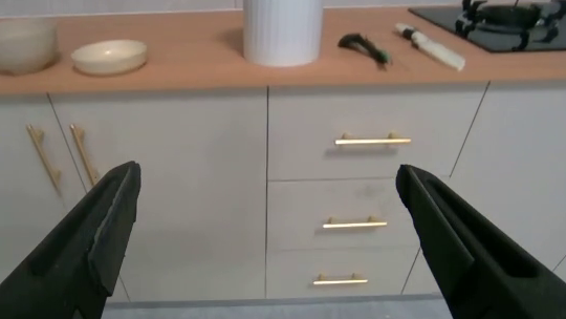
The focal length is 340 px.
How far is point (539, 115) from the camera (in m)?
0.609
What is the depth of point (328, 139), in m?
0.630
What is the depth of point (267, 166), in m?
0.669
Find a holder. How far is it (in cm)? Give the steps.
Pixel: (281, 27)
Edges: (243, 30), (321, 30)
Span in the image = 321 - 243 = 78 px
Physical span: about 12.9 cm
Depth = focal length * physical span / span in the image = 340 * 12.9 / 78 = 56.2 cm
